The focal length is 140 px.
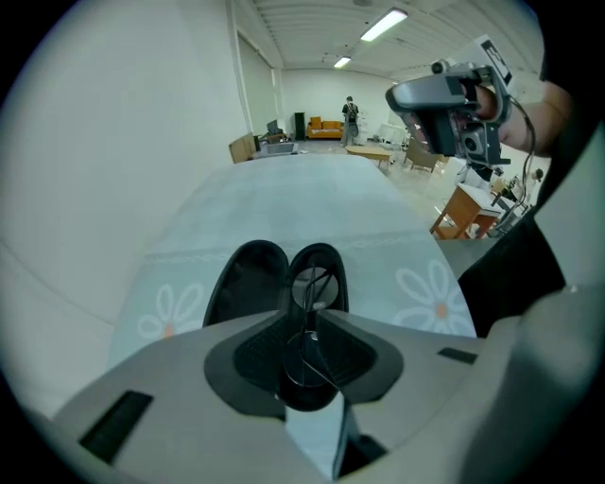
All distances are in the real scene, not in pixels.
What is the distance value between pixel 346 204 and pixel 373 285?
6.59 inches

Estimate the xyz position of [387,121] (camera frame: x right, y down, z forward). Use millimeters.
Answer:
(2773, -3904, 3394)

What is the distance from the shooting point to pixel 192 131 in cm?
56.2

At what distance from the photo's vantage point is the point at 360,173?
36.5 cm

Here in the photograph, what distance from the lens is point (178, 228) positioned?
0.878 feet

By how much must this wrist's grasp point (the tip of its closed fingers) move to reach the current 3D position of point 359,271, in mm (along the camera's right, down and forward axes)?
(69, -13, 68)

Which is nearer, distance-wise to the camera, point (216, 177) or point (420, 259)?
point (420, 259)

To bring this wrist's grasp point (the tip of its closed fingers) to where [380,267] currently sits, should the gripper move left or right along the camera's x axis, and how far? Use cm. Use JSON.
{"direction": "right", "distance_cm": 10.0}

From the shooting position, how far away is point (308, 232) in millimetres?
230

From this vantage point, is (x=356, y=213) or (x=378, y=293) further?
(x=356, y=213)

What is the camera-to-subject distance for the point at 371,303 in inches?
5.87

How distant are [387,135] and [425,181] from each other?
8.279ft

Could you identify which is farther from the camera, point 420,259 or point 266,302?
point 420,259

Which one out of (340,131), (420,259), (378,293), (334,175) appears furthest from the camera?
(340,131)

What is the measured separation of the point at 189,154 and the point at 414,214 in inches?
38.97

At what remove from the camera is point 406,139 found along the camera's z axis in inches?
119.09

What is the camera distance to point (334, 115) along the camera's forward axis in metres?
3.709

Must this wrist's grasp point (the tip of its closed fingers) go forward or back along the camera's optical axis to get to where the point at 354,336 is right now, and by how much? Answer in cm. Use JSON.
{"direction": "back", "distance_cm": 4.3}

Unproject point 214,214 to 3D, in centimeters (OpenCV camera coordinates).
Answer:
(-19.6, -6.1, 28.7)

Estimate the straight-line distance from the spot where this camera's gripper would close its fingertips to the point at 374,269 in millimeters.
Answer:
114

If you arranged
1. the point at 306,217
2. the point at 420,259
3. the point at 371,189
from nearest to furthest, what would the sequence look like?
the point at 420,259, the point at 306,217, the point at 371,189

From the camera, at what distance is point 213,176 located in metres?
0.447

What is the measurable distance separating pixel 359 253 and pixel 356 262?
1.6 cm

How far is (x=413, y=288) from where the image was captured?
0.502 ft

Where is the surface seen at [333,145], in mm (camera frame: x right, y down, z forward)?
(933, -2853, 3696)

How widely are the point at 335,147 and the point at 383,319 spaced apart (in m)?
4.390

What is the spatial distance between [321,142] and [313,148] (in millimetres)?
839
